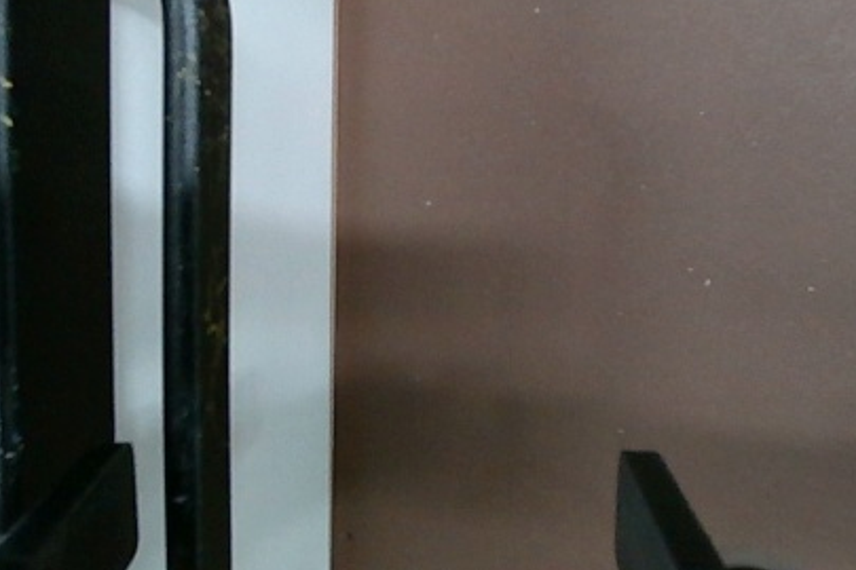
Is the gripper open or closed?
It is open.
Which side of the fingers is the handle bar near (195, 309) on, and how far over? I need it in mm. Roughly is fine.
left by 28
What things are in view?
A glossy black bar, a white strip, a brown flat surface, a dark area at the left and two dark gripper fingers are in view.
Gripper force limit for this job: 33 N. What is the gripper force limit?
The gripper force limit is 33 N.
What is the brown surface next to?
The brown surface is next to the white strip, which is on its left.
